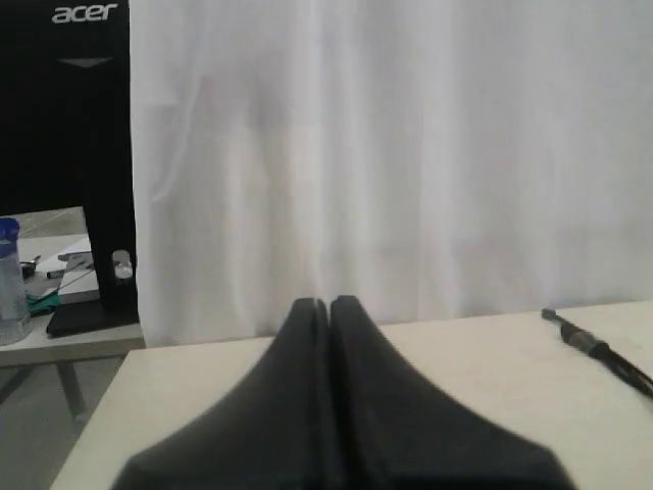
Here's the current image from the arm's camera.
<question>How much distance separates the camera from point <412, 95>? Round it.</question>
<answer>65 centimetres.</answer>
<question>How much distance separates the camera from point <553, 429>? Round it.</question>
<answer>49 centimetres.</answer>
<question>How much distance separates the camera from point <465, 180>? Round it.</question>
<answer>69 centimetres.</answer>
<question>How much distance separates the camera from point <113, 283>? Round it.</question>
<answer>84 centimetres.</answer>
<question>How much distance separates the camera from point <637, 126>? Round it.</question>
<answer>69 centimetres.</answer>
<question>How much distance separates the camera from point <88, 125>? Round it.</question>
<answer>76 centimetres.</answer>
